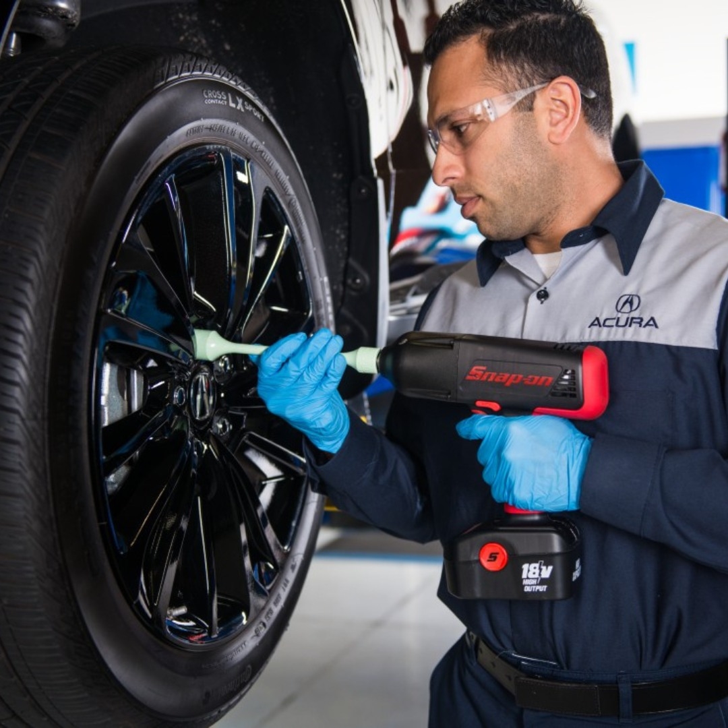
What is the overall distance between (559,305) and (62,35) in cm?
89

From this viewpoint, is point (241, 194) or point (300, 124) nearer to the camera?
point (241, 194)

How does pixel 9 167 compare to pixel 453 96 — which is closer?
pixel 9 167

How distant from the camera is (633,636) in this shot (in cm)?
151

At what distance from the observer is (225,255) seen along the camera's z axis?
1.55 meters

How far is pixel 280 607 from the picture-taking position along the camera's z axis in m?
1.74

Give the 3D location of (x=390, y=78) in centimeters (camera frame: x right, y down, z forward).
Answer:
(6, -64, 215)

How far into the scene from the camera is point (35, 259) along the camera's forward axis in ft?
3.52

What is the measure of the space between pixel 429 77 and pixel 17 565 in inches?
43.5

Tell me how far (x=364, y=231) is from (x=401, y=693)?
154cm

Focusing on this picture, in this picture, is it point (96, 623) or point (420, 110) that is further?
point (420, 110)

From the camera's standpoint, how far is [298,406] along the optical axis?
1.51 meters

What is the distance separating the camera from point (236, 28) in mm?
1925

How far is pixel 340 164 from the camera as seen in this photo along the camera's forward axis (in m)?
2.12

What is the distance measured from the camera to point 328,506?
2258 mm

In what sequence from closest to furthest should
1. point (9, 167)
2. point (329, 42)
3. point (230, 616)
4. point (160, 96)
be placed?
1. point (9, 167)
2. point (160, 96)
3. point (230, 616)
4. point (329, 42)

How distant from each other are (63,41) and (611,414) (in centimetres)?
101

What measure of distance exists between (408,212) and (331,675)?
1582 millimetres

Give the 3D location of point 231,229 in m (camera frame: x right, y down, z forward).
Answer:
(-0.21, -0.22, 1.55)

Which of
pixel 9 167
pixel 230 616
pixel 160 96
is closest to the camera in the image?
pixel 9 167

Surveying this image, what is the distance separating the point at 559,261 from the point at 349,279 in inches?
22.4

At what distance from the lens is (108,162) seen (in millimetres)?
1186

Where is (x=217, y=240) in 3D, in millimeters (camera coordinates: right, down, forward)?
(-235, -198, 1535)
